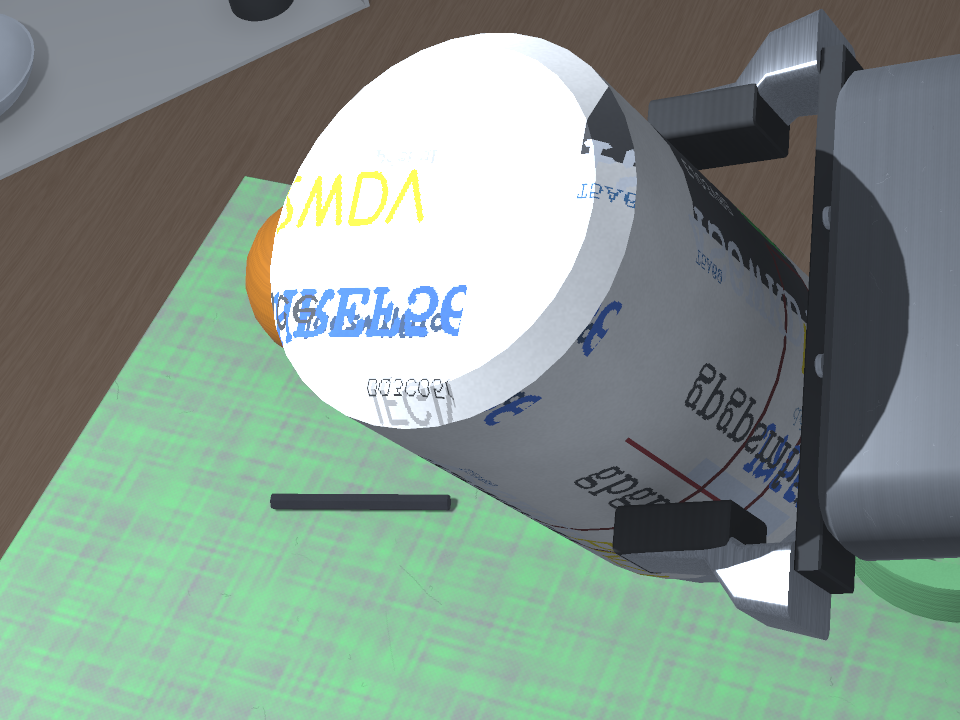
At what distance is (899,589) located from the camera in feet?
2.729

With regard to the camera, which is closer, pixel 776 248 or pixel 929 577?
pixel 776 248

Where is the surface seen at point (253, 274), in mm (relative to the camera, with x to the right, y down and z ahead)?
(-104, -39, 940)

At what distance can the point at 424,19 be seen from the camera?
90.02 inches

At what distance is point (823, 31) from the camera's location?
18.24 inches

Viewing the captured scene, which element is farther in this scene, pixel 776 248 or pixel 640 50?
pixel 640 50

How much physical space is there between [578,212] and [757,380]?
7.5 centimetres

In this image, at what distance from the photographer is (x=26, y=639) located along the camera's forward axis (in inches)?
35.42

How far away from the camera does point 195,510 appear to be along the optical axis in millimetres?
932

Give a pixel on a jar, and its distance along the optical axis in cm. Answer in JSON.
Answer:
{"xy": [542, 295], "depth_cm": 39.7}

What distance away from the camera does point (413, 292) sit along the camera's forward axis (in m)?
0.414

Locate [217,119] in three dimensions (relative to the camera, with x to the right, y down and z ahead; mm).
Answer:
(-287, -263, 2231)

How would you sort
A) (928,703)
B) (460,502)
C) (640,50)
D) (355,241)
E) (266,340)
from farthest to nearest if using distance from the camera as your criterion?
1. (640,50)
2. (266,340)
3. (460,502)
4. (928,703)
5. (355,241)

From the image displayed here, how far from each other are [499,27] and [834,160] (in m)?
1.844

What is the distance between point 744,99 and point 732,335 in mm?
61

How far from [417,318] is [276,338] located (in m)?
0.543

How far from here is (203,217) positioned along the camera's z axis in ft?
7.004

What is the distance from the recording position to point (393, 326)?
0.413 meters
